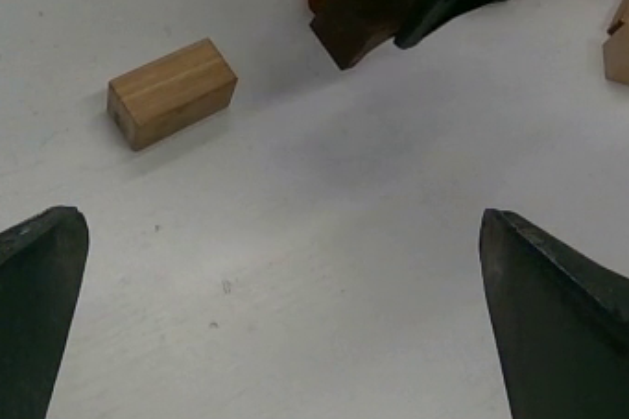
<question>Is the tan block at (x=181, y=89) less than 2 inches wide from edge to edge?</question>
<answer>yes</answer>
<question>Does the tan block at (x=181, y=89) need moving right or left to be centred horizontally in the frame?</question>
<answer>right</answer>
